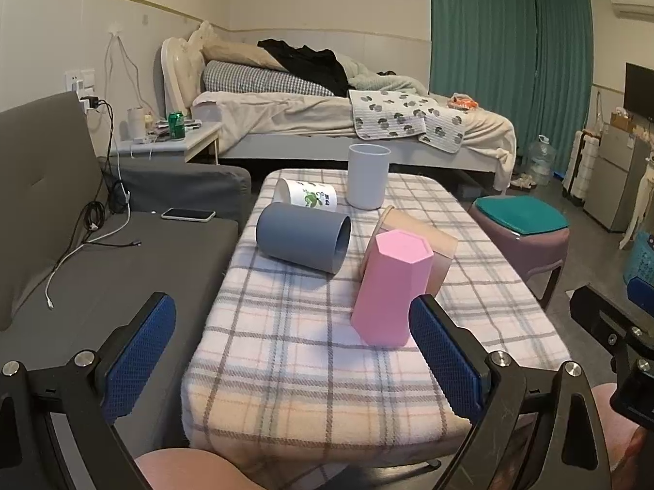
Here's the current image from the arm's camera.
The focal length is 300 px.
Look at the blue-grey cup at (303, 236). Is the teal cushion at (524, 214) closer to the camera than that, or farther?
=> farther
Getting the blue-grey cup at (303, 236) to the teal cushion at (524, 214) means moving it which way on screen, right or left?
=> right
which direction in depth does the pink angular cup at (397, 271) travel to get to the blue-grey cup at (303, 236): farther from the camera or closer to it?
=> farther
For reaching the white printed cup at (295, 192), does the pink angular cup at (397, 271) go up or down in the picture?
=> up
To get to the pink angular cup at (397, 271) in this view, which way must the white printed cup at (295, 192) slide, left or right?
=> right
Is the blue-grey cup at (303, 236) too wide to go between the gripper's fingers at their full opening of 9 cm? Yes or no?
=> no
